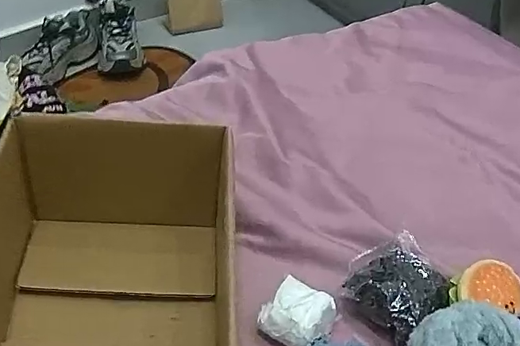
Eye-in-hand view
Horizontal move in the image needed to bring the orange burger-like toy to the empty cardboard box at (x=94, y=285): left.
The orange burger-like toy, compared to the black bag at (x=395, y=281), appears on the right side in the image.
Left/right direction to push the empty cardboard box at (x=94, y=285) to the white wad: right.
